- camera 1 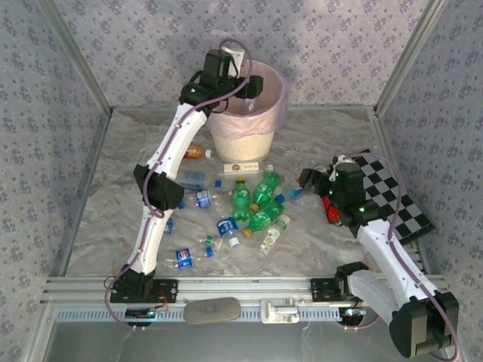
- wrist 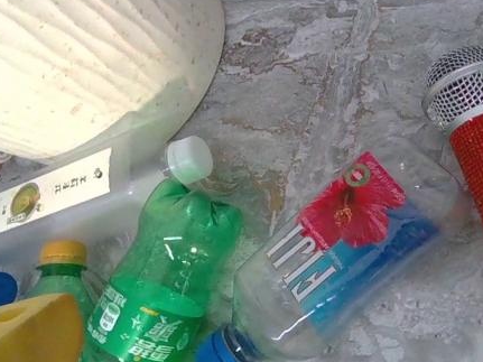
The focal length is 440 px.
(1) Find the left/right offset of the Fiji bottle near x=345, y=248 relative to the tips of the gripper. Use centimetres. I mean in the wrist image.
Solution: 2.5 centimeters to the right
